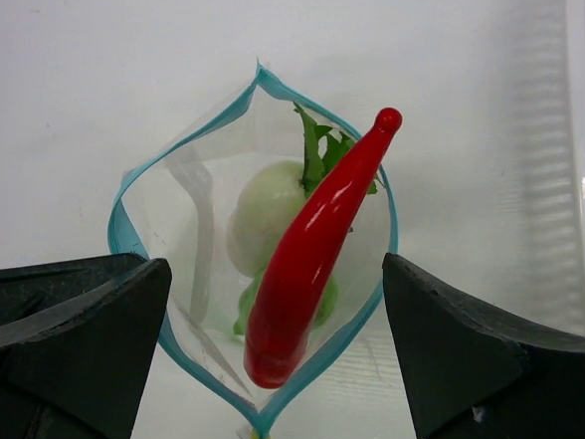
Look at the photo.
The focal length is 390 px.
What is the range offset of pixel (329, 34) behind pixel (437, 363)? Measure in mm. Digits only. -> 245
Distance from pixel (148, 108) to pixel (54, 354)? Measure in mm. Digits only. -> 393
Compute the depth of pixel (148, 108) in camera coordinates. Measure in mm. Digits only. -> 424
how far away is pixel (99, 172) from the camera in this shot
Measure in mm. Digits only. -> 451
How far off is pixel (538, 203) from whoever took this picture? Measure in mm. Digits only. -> 272
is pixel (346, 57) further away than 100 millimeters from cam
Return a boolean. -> True
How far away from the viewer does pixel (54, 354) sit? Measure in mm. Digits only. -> 77
